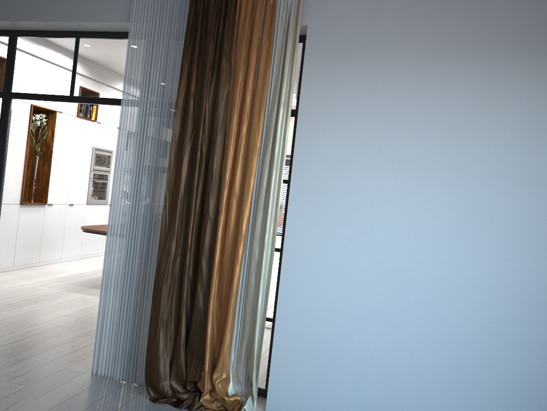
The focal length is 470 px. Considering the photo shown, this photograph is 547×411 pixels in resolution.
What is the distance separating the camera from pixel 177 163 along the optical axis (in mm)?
3345

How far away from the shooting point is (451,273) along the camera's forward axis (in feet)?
9.84

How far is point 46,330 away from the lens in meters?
4.44

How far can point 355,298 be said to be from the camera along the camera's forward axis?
10.3 ft

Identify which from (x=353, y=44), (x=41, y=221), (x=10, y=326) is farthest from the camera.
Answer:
(x=41, y=221)

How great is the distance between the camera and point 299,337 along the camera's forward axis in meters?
3.25

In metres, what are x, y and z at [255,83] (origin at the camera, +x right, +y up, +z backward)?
(-0.13, 0.77, -3.32)

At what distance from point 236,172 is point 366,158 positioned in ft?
2.91

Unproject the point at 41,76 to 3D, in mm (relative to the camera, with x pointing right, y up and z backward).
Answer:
(-2021, 1017, -4132)

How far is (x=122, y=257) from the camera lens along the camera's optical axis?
357cm

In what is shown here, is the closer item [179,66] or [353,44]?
[353,44]

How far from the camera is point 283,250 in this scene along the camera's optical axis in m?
3.29

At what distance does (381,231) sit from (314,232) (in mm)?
446

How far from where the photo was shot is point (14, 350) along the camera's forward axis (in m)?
3.88

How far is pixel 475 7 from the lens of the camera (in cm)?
300

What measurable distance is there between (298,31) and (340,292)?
1801 mm

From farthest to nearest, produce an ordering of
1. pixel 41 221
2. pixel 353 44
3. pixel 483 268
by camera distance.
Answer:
pixel 41 221 → pixel 353 44 → pixel 483 268

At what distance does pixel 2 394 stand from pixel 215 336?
1437 mm

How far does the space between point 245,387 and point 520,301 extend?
1.87m

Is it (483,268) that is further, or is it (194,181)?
(194,181)

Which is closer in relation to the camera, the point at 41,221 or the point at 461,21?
the point at 461,21

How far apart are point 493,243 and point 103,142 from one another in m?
7.16

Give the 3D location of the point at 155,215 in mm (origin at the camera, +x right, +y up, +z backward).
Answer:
(-875, -169, -3503)
